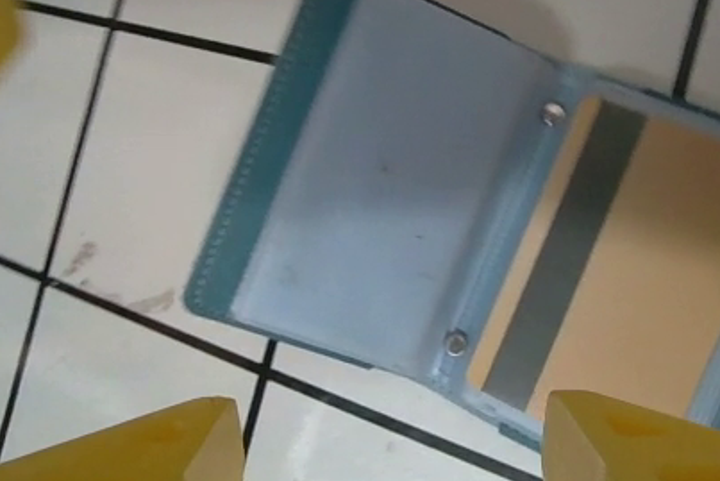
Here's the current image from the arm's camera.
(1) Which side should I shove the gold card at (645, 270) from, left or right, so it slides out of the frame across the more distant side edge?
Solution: right
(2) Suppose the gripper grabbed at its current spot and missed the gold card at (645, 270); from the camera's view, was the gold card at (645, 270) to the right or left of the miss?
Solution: right
